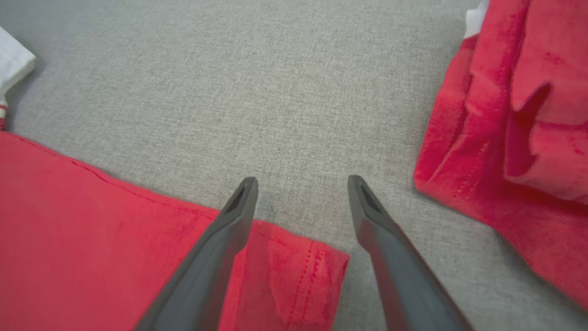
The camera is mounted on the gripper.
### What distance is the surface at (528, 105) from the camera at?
The camera is 7.0 centimeters from the surface at (528, 105).

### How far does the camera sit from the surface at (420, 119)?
12.3 centimeters, roughly.

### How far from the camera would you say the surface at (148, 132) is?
It's about 14.0 centimeters away.

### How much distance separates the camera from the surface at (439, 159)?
Maybe 10.2 centimeters.

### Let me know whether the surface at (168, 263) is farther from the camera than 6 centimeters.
yes

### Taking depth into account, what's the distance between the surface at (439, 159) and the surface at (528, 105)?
That's roughly 3.7 centimeters.

